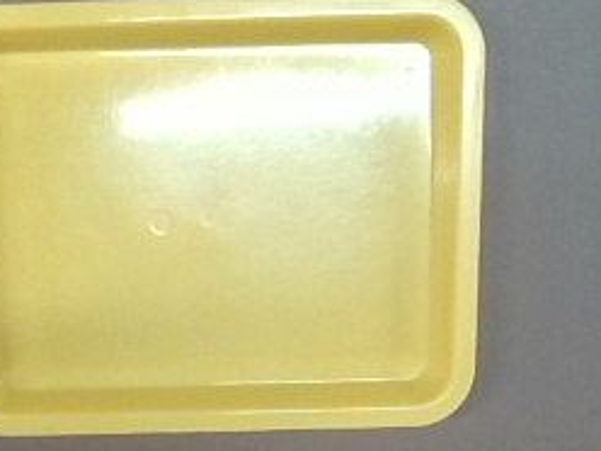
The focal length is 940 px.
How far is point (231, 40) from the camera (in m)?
0.57
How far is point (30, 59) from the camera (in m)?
0.58
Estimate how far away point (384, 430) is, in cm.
62.3
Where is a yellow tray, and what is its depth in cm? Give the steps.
Position in the image: (209, 202)
Edges: (205, 1), (217, 430)
Apparent size = √((217 − 205)² + (430 − 1)²) = 429 px
True size ≈ 26.0 cm
Depth = focal length × true size / apparent size = 940 × 26.0 / 429 = 57.0 cm
